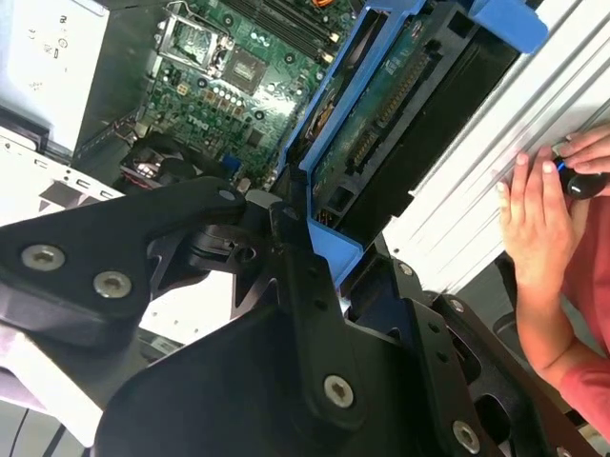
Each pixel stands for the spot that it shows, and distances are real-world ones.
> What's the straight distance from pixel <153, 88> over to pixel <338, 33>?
Close to 22.3 centimetres.
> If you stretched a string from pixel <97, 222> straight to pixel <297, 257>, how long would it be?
It comes to 4.6 centimetres.
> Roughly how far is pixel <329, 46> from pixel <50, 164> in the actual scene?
Somewhere around 29.5 centimetres.
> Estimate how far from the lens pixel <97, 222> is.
About 8.0 centimetres.
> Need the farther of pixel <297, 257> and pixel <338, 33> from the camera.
Pixel <338, 33> lies farther out.
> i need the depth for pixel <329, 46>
Depth: 40.0 centimetres.
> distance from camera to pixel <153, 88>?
44.5 centimetres, roughly.
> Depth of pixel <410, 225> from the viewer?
Maybe 55.7 centimetres.
